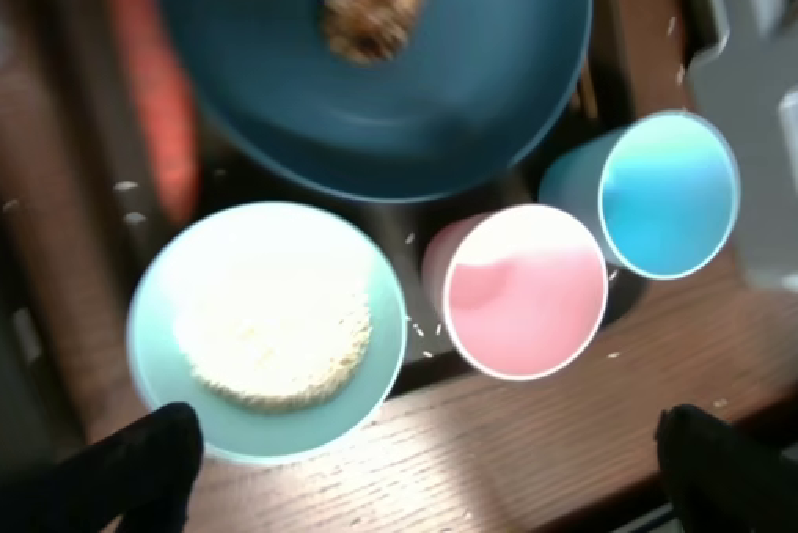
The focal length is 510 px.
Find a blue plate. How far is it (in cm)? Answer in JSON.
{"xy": [385, 93], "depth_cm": 27.7}
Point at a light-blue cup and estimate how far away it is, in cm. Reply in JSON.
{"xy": [666, 191], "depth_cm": 27.2}
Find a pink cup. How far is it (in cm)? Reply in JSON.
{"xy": [525, 288], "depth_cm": 26.8}
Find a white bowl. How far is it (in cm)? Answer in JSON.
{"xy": [266, 329], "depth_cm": 25.6}
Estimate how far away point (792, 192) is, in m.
0.300
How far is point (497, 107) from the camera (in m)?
0.282
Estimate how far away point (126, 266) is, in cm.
25.0
